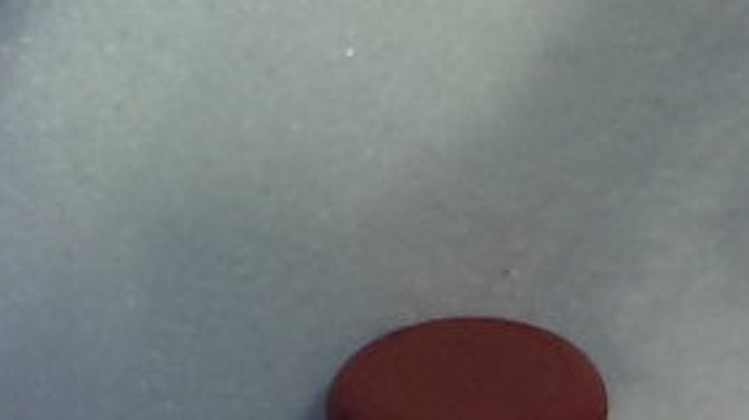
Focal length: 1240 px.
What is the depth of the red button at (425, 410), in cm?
16.9
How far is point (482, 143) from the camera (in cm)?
18.5
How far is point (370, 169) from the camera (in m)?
0.18
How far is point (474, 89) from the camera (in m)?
0.18
